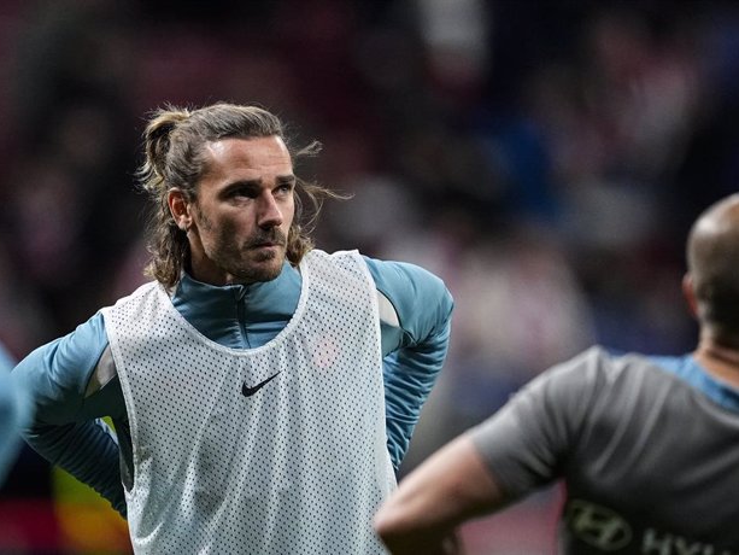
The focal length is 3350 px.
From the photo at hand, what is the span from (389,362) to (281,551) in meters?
1.25

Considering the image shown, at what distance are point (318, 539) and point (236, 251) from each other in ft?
2.58

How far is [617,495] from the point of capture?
6.42 meters

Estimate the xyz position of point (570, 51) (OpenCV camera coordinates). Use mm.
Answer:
(1451, -1629, 24138)

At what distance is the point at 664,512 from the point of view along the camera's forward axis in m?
6.40

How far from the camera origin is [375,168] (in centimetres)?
2245

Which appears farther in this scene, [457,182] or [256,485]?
[457,182]

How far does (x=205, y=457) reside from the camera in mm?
8610

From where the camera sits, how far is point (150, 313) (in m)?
8.79

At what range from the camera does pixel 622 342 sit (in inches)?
814

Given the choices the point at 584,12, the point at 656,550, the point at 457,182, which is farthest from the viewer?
the point at 584,12

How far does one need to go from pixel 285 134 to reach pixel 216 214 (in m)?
0.70

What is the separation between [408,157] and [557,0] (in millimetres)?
3664

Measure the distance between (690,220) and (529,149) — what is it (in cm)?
123

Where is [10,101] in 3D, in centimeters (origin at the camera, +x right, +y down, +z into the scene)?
(-244, -119, 2277)

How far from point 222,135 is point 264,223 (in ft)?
1.19

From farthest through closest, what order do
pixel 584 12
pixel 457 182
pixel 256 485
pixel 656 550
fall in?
pixel 584 12, pixel 457 182, pixel 256 485, pixel 656 550

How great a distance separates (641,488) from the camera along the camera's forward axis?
252 inches

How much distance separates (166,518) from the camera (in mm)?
8696

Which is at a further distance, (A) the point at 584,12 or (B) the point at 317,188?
(A) the point at 584,12

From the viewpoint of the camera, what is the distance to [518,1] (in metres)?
24.7

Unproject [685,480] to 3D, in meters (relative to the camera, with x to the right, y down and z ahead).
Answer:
(0.60, 0.39, 6.39)

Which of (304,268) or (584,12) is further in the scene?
(584,12)
